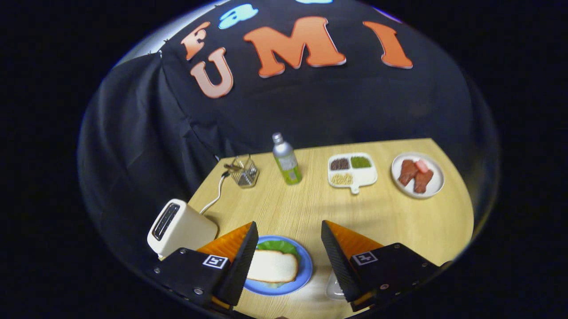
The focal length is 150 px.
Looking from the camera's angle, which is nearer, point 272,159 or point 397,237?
point 397,237

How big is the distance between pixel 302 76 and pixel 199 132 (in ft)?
2.68

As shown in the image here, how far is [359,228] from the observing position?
296 mm

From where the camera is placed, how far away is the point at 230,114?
27.95 inches

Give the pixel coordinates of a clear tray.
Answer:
(333, 288)

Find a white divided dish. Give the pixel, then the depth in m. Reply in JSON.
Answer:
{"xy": [353, 170], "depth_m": 0.451}

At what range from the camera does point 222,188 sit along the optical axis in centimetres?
60.1

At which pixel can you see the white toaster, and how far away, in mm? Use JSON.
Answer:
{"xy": [179, 228], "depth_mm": 264}

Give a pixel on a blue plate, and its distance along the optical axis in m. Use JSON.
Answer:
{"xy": [306, 268], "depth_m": 0.236}

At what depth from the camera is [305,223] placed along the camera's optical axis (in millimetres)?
361

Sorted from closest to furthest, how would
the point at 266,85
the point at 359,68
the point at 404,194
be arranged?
the point at 404,194 → the point at 359,68 → the point at 266,85

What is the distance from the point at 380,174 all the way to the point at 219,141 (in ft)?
3.24

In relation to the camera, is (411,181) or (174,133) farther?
(174,133)

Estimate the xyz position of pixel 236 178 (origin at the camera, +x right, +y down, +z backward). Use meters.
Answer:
(-0.197, 0.057, -0.530)

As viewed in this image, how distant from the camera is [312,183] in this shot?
0.48 m

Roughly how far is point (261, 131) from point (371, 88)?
573mm

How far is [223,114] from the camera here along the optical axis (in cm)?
72.1

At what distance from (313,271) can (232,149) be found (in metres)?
0.93

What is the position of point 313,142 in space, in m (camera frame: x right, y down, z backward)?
(0.121, -0.127, -0.686)

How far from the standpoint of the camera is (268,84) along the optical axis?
51.5 centimetres

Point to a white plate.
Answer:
(417, 174)

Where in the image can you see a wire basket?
(245, 172)

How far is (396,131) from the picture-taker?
0.49 m
